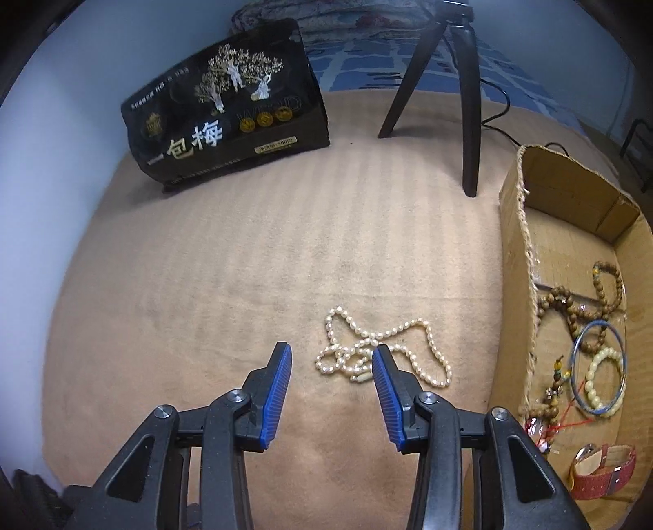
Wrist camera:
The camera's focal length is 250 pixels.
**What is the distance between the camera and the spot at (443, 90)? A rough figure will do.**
The range from the camera to the spot at (443, 90) is 30 centimetres.

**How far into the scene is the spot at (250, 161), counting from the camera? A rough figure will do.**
The distance between the camera and the spot at (250, 161) comes out to 25 centimetres.

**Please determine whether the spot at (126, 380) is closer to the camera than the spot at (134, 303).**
Yes.

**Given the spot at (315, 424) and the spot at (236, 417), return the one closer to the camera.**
Of the spot at (315, 424) and the spot at (236, 417), the shallower in depth is the spot at (236, 417).

